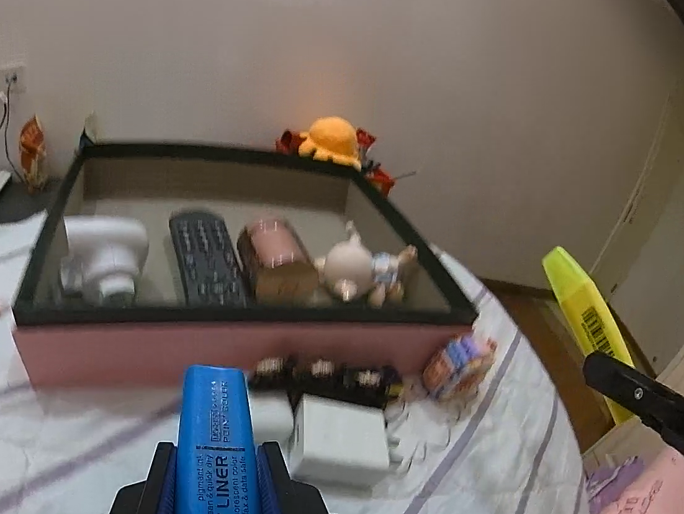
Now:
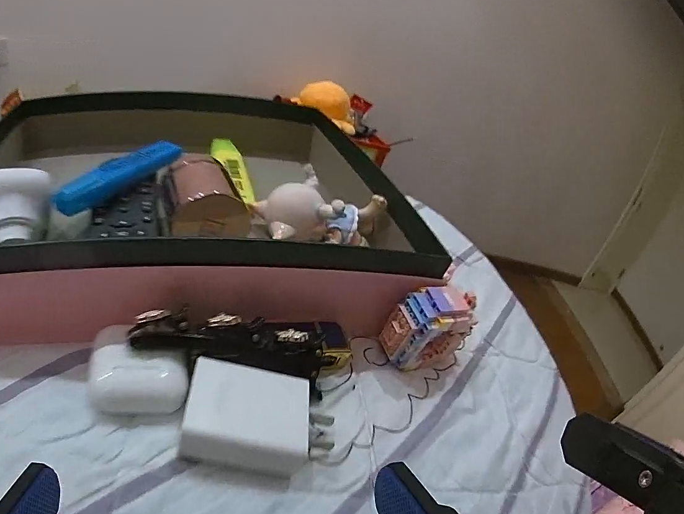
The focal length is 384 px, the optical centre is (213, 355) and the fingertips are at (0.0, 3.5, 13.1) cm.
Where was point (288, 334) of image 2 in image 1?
[367, 378]
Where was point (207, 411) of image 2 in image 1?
[318, 439]
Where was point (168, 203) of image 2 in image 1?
[246, 260]
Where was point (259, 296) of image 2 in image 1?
[341, 347]
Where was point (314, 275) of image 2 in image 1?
[379, 329]
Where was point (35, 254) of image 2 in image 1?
[160, 309]
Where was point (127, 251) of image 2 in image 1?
[239, 310]
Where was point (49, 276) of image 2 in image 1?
[167, 329]
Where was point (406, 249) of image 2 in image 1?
[443, 304]
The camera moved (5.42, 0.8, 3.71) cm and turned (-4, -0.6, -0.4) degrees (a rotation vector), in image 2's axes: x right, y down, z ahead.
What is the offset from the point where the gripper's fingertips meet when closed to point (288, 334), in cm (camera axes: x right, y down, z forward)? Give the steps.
Match in image 1: (367, 378)
Lens distortion: too large to triangulate
Estimated depth ≈ 16.6 cm
Right of the camera = (x − centre x) × depth / focal length = (288 − 213) × 16.6 / 384 = 3.2 cm
Down from the camera = (y − centre y) × depth / focal length = (334 − 355) × 16.6 / 384 = -0.9 cm
Offset = (right, down, depth) − fingertips = (3.2, -0.9, 16.6) − (0.0, 3.5, 13.1) = (3.2, -4.4, 3.5) cm
Would closing now pinch that exact spot? no
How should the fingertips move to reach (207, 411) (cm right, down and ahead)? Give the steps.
Match in image 1: (318, 439)
Lens distortion: small
Without the rotation = (318, 439) rotated by (4, 0.6, 0.4) degrees = (320, 412)
Disparity in x = 320 − 207 = 113 px
Pixels from centre = 320 − 213 = 107 px
Depth = (focal length × move right − pixels from centre × move ahead) / disparity = (384 × 5.42 − 107 × 3.71) / 113 = (2081.28 − 396.97) / 113 = 1684.31 / 113 = 14.9 cm
Right of the camera = (x − centre x) × depth / focal length = (207 − 213) × 14.9 / 384 = -0.2 cm
Down from the camera = (y − centre y) × depth / focal length = (411 − 355) × 14.9 / 384 = 2.2 cm
Offset = (right, down, depth) − fingertips = (-0.2, 2.2, 14.9) − (0.0, 3.5, 13.1) = (-0.2, -1.3, 1.8) cm
Would closing now pinch that exact spot? no
